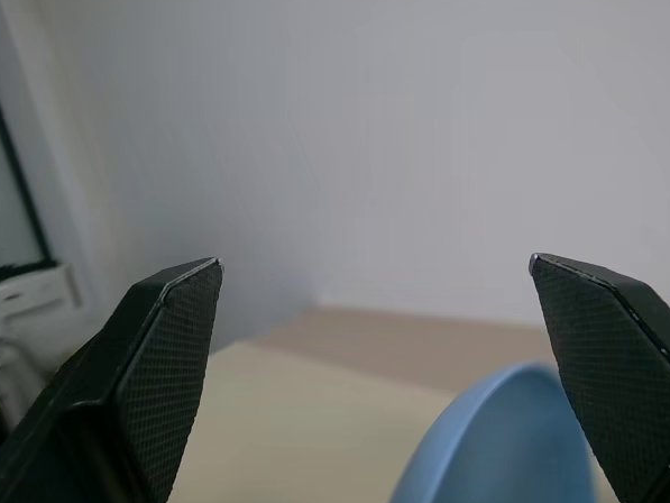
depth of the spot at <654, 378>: 6 cm
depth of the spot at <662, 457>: 6 cm
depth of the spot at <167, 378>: 7 cm
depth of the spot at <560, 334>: 9 cm
